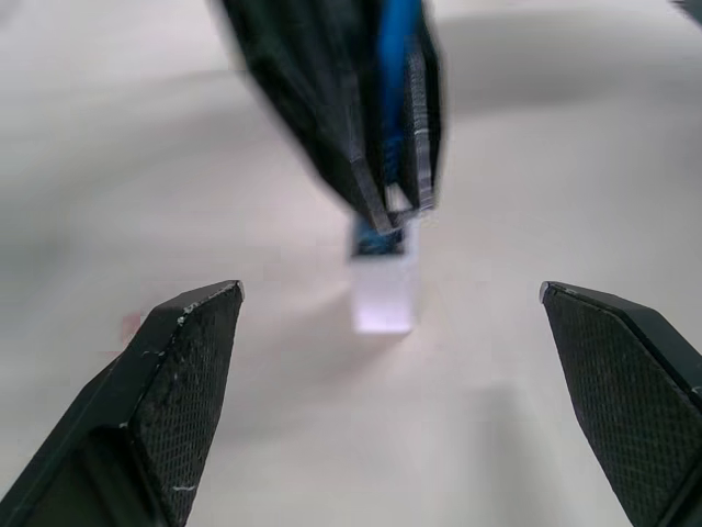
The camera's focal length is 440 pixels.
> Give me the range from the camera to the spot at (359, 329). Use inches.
About 5.2 in.
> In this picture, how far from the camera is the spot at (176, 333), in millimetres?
About 68 mm.
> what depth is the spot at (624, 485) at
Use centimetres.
About 7.2 cm.
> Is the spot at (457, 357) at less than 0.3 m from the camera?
Yes.
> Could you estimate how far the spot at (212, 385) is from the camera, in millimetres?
About 81 mm.
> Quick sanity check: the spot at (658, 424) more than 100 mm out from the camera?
No.
